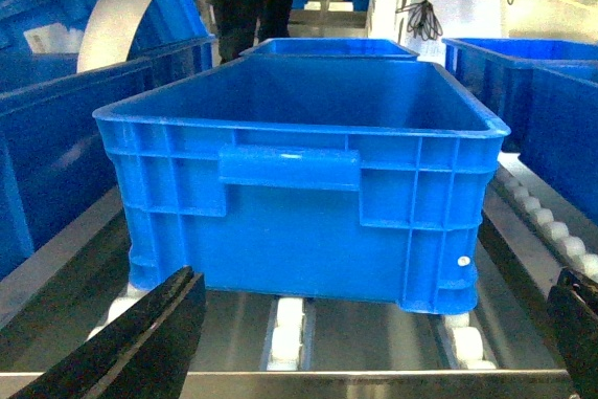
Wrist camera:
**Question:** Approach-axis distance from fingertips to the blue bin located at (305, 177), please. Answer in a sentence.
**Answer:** The remaining forward travel before the fingers are even with the blue bin located at (305, 177) is 18.0 centimetres.

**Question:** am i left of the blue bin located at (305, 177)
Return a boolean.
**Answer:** False

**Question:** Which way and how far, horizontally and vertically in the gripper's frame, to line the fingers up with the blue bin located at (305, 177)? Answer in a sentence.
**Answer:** The sideways and vertical offset from the gripper's axis to the blue bin located at (305, 177) is 3.3 centimetres to the left and 8.5 centimetres down.

